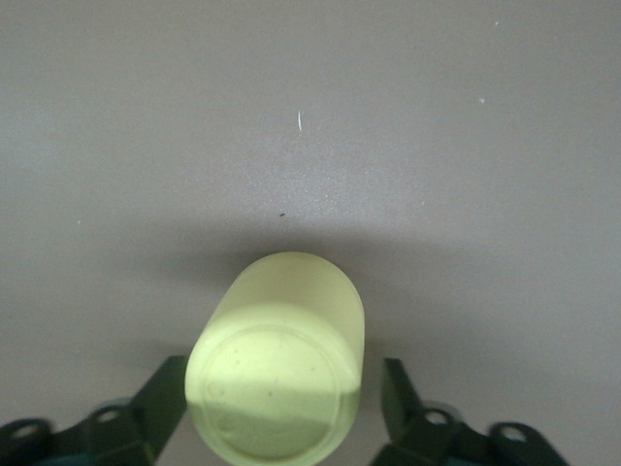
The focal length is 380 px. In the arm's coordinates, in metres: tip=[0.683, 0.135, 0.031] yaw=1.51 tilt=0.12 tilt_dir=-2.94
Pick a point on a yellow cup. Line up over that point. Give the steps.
Yellow cup: at (275, 371)
Going straight down, the gripper lands at: (288, 371)
Offset right in the image ≈ 0.001 m
Offset up in the image ≈ 0.018 m
Image right, in the arm's axes = (cos(yaw), sin(yaw)) = (cos(1.51), sin(1.51)) = (0.061, 0.998)
Image up, in the arm's axes = (-sin(yaw), cos(yaw)) = (-0.998, 0.061)
Move = offset right * image right + offset up * image up = 0.001 * (0.061, 0.998) + 0.018 * (-0.998, 0.061) = (-0.018, 0.002) m
New position = tip + move = (0.683, 0.135) + (-0.018, 0.002) = (0.665, 0.137) m
Distance to move = sqrt((-0.018)^2 + 0.002^2) = 0.018 m
Lined up already (within 0.02 m)? 0.018 < 0.02, so yes
